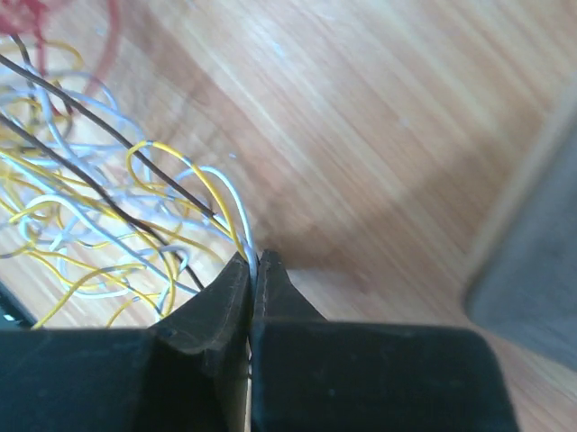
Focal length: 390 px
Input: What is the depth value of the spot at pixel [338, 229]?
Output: 13.2 centimetres
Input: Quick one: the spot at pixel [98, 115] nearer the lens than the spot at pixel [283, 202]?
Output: No
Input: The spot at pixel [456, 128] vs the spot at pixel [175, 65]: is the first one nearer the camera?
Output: Yes
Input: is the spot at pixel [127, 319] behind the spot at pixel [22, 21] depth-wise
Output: Yes
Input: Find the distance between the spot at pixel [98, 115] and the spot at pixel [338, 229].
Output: 11.1 centimetres
